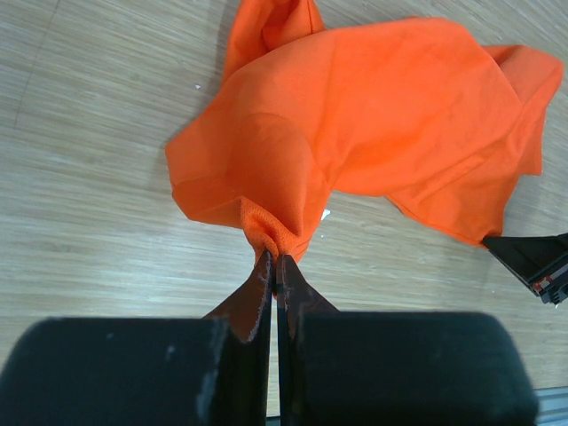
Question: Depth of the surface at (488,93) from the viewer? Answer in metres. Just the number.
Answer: 0.351

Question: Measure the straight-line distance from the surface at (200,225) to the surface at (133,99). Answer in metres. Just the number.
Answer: 0.111

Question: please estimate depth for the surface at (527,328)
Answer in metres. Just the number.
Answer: 0.561

